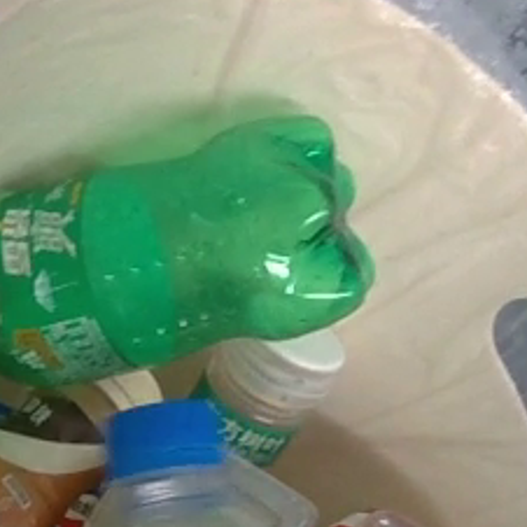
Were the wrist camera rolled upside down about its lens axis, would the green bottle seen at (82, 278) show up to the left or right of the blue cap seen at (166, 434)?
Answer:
right
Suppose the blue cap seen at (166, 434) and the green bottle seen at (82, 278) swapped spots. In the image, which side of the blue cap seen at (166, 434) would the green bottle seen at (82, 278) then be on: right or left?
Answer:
right
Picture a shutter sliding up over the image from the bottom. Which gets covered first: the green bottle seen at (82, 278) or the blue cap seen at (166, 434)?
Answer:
the blue cap
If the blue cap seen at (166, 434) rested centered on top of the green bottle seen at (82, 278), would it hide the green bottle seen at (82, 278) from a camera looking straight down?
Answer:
no
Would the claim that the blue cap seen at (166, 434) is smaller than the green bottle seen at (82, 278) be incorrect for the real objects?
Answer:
no
